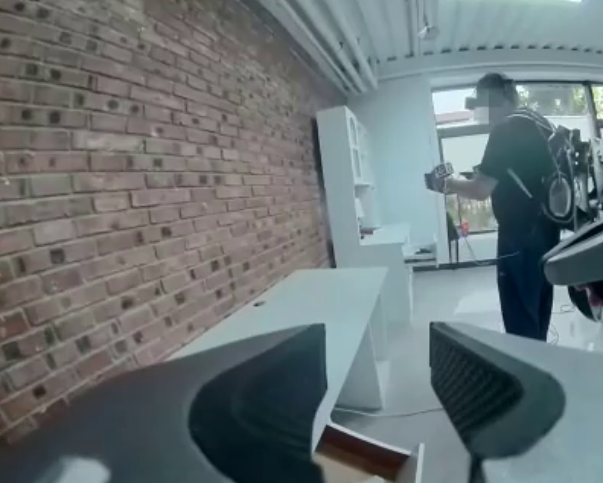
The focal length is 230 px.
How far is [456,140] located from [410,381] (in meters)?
2.871

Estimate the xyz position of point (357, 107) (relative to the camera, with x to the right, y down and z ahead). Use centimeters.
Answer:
(63.7, -172.9, 261.3)

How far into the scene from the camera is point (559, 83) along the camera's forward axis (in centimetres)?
140.4

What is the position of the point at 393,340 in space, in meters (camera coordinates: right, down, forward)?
(0.669, 0.790, 1.640)

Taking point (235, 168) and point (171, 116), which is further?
point (235, 168)

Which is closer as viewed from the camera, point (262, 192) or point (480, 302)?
point (262, 192)

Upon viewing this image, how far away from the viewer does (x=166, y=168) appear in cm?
79.7

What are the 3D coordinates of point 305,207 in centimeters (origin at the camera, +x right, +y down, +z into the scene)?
(2.3, -23.9, 167.7)

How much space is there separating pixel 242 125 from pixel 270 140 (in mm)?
236

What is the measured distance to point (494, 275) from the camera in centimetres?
206.2

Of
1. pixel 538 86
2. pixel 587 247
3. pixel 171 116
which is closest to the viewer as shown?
pixel 587 247

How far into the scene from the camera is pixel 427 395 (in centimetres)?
106.0

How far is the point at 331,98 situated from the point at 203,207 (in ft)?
6.524

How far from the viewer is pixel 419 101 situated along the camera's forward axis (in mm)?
2259

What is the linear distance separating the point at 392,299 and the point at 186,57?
1.987 m

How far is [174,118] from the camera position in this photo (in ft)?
2.614

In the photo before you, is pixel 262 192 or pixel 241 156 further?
pixel 262 192

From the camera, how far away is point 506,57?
1527mm

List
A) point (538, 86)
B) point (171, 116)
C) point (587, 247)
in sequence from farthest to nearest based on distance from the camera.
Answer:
1. point (538, 86)
2. point (171, 116)
3. point (587, 247)

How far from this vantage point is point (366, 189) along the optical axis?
2.295 meters

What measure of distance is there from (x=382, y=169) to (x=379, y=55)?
1461 millimetres

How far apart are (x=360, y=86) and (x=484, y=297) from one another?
2.721 metres

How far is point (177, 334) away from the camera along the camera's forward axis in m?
0.805
